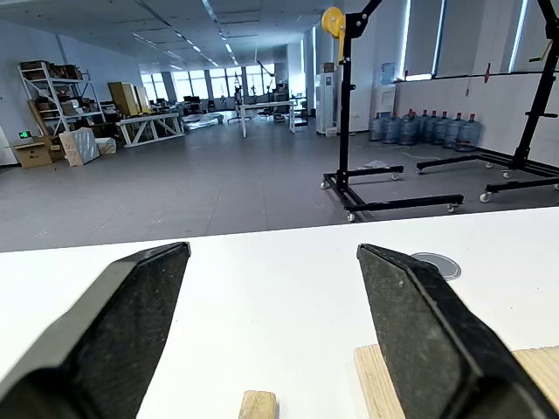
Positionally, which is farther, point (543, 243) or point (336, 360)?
point (543, 243)

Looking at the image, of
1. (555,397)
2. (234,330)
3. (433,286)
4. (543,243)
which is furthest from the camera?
(543,243)

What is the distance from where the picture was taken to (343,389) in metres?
0.207

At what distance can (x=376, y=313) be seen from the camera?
0.282 ft

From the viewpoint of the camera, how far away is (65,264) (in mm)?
404

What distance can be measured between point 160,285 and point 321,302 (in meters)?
0.238

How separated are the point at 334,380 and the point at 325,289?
10.9cm

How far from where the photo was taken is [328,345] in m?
0.244

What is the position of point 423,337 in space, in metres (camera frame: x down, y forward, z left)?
(0.025, 0.061, -0.033)

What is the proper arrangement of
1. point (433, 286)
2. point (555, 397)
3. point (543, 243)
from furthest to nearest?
point (543, 243), point (555, 397), point (433, 286)

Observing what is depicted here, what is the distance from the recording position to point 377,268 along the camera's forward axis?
84mm

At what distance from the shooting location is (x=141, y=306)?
0.069 meters

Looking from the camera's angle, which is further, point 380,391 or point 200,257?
point 200,257

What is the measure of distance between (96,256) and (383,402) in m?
0.434

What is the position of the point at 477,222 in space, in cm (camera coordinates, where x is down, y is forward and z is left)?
(-0.9, 41.8, -31.1)

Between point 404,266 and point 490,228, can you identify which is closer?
point 404,266

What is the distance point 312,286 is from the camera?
315mm

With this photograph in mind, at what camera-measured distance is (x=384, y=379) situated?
0.632 ft

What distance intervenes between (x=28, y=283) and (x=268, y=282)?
34.0 centimetres

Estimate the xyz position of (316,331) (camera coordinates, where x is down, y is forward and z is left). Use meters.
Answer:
(0.101, 0.258, -0.036)

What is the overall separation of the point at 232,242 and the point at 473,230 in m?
0.369

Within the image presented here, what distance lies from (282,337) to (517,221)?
415 millimetres

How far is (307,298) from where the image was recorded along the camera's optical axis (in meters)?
0.299
